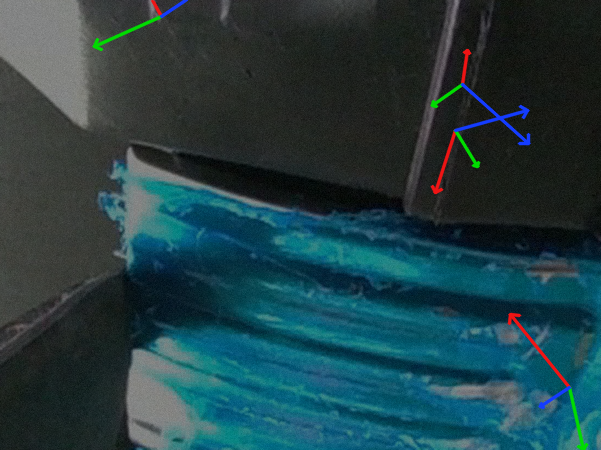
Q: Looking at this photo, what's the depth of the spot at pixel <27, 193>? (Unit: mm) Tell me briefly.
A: Maybe 162 millimeters.
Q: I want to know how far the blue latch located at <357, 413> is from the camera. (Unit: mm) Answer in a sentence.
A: Its depth is about 146 millimeters.
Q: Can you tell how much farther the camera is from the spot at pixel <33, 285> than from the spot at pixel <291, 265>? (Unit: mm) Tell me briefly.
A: Close to 37 millimeters.
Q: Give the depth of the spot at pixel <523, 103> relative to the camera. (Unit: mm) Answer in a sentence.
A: I'd estimate 111 millimeters.
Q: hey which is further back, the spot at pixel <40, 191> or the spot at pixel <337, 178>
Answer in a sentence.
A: The spot at pixel <40, 191> lies farther out.
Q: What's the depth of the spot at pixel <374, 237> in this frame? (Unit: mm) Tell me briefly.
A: Maybe 130 millimeters.
